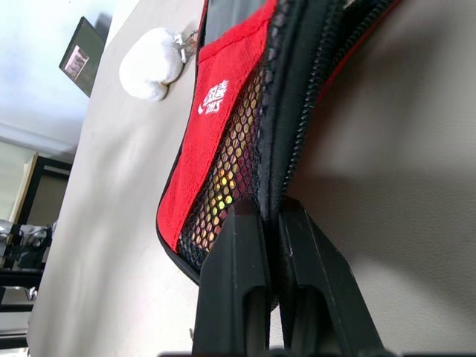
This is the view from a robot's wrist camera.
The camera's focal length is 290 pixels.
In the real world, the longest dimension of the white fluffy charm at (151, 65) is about 0.071m.
